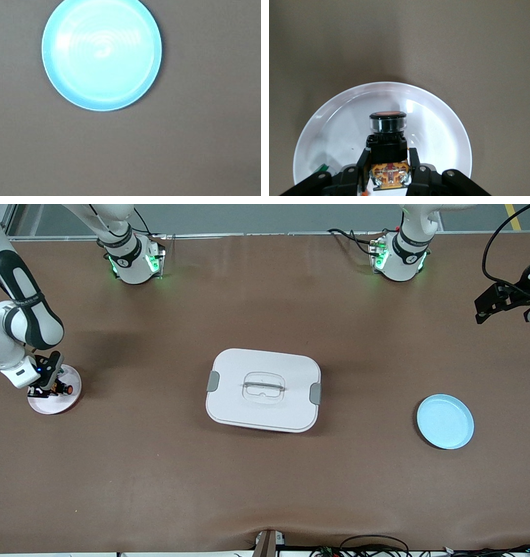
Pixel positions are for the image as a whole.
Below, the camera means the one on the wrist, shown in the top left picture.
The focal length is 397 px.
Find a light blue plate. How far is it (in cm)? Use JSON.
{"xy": [102, 47], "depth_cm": 61.0}
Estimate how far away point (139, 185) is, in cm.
64.6
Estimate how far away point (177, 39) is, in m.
0.61
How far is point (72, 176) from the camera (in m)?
0.65
